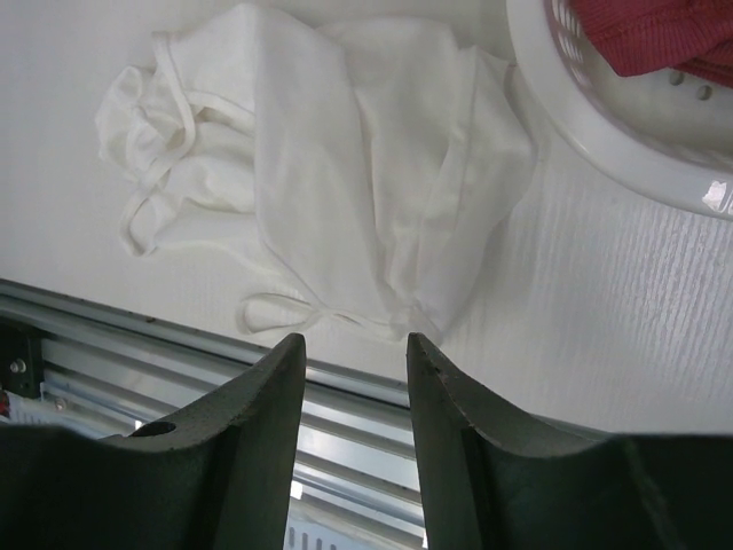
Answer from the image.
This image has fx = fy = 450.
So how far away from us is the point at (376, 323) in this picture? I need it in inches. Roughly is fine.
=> It's about 10 in away.
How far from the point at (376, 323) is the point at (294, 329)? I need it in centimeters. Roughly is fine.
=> Somewhere around 6 cm.
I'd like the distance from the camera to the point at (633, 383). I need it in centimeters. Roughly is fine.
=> Roughly 22 cm.
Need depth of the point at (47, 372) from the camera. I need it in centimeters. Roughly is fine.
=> About 41 cm.
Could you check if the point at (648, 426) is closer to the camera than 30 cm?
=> Yes.
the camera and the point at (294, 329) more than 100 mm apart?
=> Yes.
